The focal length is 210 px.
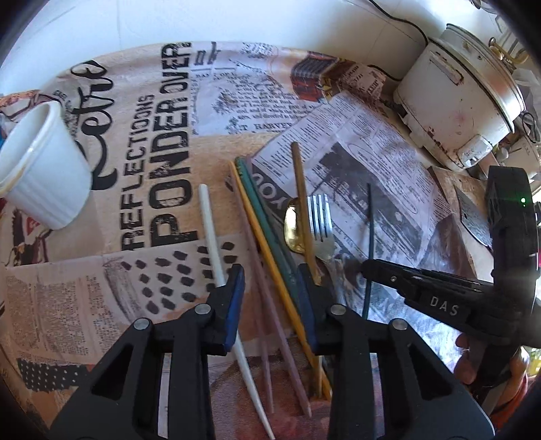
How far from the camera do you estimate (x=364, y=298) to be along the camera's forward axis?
17.2 centimetres

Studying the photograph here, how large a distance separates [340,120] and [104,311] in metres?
0.36

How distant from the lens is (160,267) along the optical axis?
14.3cm

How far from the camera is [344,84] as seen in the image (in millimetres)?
325

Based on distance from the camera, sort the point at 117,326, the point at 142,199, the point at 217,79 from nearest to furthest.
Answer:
the point at 117,326 < the point at 142,199 < the point at 217,79

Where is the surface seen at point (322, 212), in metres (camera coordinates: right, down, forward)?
(0.049, -0.005, 0.192)

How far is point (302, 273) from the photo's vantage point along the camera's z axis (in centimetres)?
10.5

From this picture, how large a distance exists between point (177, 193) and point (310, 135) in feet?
0.55

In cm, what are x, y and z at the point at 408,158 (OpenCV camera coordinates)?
(22.8, -9.8, 28.1)

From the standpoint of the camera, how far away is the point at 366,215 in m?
0.21

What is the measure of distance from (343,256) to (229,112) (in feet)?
0.67

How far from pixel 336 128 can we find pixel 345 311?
0.833ft

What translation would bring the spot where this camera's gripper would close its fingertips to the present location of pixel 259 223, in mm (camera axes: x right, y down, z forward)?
(-9, -30, 38)

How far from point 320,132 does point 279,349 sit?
9.70 inches

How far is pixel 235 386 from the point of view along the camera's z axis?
0.392 ft

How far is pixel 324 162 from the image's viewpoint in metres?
0.22

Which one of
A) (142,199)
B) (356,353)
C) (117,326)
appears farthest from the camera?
(142,199)

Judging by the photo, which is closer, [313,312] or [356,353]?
[356,353]

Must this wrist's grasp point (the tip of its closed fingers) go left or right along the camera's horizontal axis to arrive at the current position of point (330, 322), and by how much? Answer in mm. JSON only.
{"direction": "right", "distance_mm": 24}

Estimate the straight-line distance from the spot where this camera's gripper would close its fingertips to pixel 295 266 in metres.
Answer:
0.04

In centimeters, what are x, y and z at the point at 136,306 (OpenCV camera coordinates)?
(-10.4, 6.8, 12.5)

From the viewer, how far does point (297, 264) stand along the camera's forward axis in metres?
0.17

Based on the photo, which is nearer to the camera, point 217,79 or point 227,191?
point 227,191

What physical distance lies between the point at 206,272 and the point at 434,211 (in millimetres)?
330

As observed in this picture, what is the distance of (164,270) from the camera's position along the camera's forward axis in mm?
143

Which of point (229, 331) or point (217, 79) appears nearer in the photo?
point (229, 331)

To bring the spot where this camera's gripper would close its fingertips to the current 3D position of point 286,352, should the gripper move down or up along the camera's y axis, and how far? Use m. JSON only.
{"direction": "down", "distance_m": 0.072}
